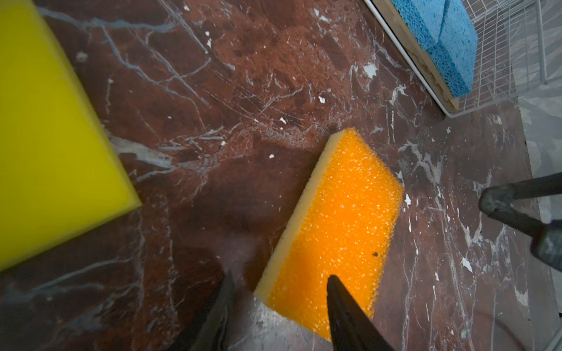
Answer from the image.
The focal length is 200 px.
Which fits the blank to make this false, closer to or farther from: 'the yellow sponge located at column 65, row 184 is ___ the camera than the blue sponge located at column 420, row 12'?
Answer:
Farther from
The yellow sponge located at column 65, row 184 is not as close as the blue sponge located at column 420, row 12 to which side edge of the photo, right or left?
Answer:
Right
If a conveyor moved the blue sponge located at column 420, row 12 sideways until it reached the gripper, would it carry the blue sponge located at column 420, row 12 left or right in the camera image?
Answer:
Left
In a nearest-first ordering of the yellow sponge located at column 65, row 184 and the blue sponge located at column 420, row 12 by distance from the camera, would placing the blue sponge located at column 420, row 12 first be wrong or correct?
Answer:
Wrong
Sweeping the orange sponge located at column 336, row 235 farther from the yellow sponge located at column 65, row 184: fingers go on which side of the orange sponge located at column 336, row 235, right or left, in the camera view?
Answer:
Left
